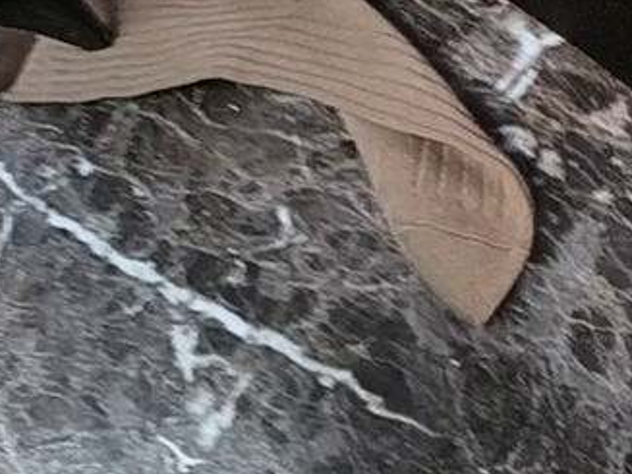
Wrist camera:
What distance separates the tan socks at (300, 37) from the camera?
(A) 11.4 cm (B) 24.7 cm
B
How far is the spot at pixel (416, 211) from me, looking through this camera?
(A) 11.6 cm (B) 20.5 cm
B
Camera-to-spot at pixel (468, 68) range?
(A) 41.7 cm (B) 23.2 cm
B
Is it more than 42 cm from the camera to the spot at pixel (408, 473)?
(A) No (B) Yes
A
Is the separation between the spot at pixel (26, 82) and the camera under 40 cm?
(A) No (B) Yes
B
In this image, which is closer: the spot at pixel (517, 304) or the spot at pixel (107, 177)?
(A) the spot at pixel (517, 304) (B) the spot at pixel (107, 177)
A
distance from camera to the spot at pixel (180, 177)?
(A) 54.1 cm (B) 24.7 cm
B
